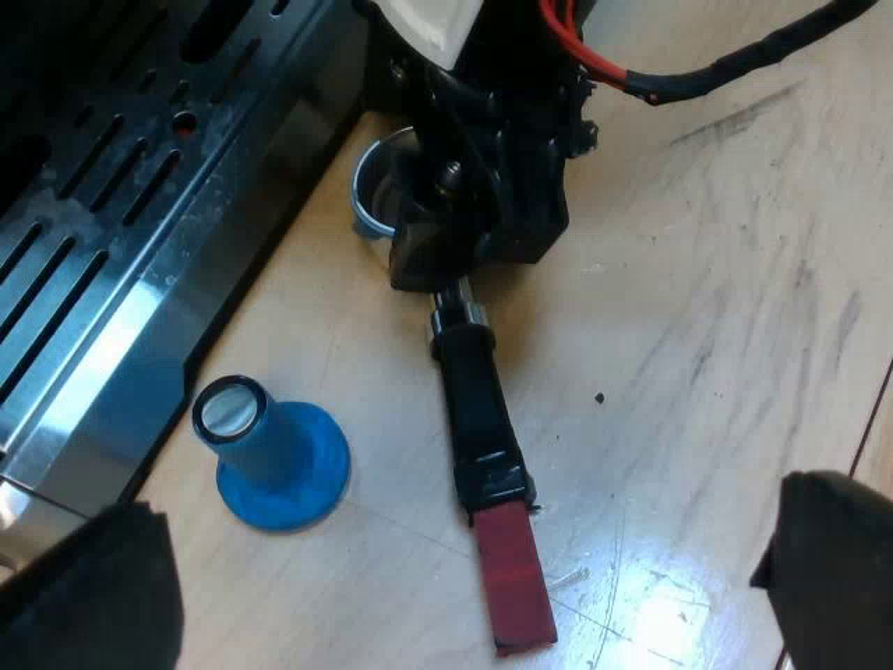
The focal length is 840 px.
**Viewed in portrait after an anticlockwise quarter-turn, does the blue tamper lie toward the top or bottom?**
bottom

**Tapping the blue tamper on its left edge sends it which way, toward the centre or away from the centre of the image?**
toward the centre

